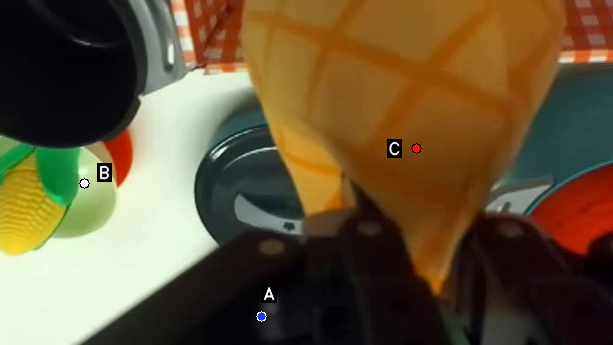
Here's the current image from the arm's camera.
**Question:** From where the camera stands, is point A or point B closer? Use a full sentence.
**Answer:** Between point A and point B, the one more in the foreground is point A.

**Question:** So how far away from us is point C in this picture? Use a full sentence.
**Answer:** The distance between the lens and point C is 14.0 centimeters.

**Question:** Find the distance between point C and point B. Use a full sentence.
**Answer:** Going straight from point C to point B covers 28.6 centimeters.

